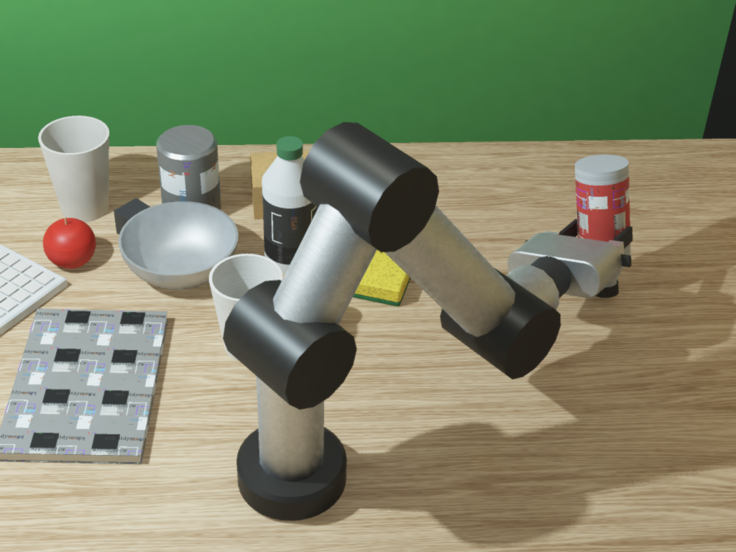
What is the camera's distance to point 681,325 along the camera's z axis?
1.427 metres

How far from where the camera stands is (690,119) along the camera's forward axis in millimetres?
1947

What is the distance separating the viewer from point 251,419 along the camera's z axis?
129.5cm

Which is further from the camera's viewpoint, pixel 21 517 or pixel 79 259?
pixel 79 259

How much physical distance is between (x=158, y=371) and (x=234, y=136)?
2.145ft

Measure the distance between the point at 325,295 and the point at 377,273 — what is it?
1.245ft

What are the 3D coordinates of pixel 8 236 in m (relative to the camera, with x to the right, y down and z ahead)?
(-0.445, -0.049, 1.517)

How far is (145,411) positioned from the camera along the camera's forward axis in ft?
4.203

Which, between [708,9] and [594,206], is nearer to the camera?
[594,206]

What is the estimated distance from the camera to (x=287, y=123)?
1902mm

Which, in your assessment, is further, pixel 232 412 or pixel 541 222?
pixel 541 222

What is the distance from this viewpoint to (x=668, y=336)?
1412 millimetres

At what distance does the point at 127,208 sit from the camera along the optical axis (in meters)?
1.507

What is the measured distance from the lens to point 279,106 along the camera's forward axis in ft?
6.171

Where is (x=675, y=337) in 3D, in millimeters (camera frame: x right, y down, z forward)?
(354, 71, 1412)

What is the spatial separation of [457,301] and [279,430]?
0.206 meters

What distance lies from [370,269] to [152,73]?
0.581 metres
